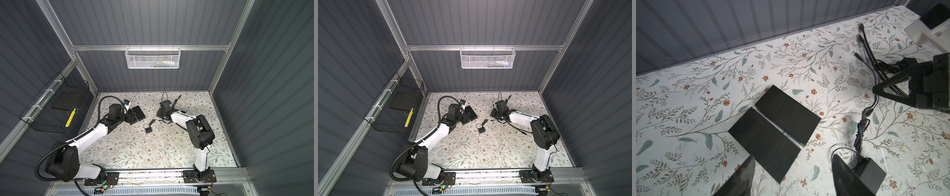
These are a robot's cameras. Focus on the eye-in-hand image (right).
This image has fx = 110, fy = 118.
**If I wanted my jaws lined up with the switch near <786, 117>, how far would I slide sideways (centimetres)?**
left: 1.1 centimetres

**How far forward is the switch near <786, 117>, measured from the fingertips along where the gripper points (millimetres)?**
136 millimetres

